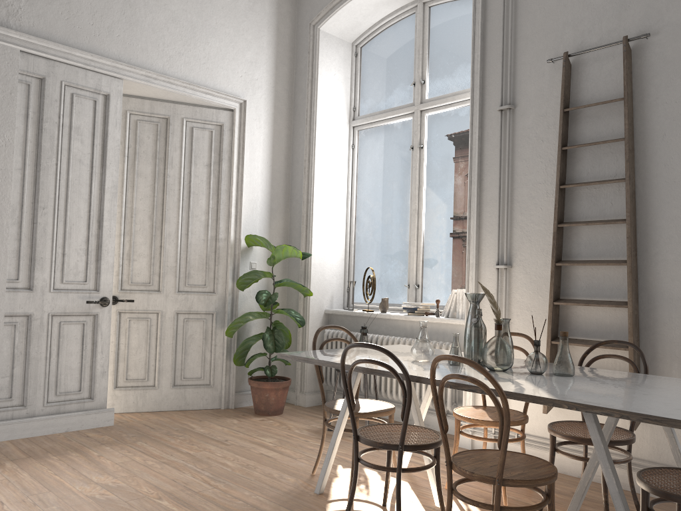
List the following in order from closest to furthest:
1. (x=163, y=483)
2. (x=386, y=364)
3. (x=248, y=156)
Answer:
(x=386, y=364)
(x=163, y=483)
(x=248, y=156)

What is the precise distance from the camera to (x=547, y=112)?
410 cm

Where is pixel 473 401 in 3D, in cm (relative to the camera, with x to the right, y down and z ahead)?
(99, 104, 436)

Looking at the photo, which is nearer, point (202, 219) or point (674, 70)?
point (674, 70)

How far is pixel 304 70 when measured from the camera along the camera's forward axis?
6.01 m

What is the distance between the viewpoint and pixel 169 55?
5131 millimetres

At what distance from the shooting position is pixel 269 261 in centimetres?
543

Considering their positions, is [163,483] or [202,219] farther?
[202,219]

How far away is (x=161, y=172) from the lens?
5369 millimetres

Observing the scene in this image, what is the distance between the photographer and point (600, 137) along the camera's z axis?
3824mm

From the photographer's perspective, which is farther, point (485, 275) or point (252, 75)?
point (252, 75)

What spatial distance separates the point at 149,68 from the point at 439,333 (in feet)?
10.9

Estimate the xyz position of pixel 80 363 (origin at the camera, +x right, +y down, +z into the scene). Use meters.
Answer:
(-2.04, 0.81, 4.62)

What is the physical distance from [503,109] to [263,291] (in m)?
2.52

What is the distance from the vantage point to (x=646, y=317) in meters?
3.57

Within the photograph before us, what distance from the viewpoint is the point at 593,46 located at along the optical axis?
3.89 metres

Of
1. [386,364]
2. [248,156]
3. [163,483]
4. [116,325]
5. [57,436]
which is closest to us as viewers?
[386,364]

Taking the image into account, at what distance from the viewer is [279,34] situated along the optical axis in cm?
599

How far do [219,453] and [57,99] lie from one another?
9.55 ft

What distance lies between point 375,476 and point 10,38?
3.97 metres

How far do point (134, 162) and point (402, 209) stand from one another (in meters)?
2.50

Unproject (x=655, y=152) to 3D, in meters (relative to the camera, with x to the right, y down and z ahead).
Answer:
(1.91, -0.66, 3.58)

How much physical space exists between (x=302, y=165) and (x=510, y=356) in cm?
359
